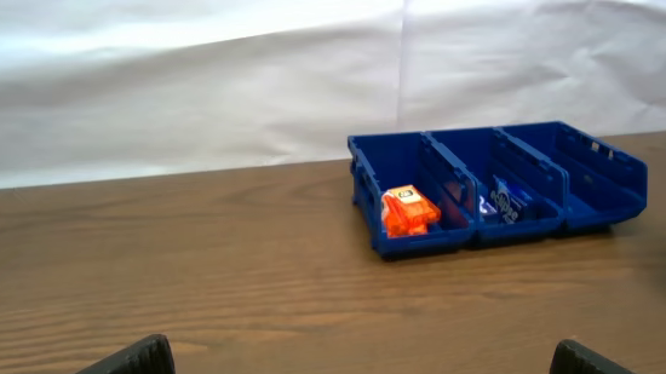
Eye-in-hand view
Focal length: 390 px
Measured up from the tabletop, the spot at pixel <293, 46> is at 17.0cm.
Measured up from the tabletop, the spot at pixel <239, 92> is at 11.4cm.
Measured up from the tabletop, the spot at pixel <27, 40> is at 18.6cm.
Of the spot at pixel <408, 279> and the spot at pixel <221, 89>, the spot at pixel <408, 279> is lower.
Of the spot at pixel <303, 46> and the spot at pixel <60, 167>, the spot at pixel <60, 167> is lower.
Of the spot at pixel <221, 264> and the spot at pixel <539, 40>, the spot at pixel <221, 264> is lower.
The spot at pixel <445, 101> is 8.5cm above the tabletop.
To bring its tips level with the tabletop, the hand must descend 17.0cm.
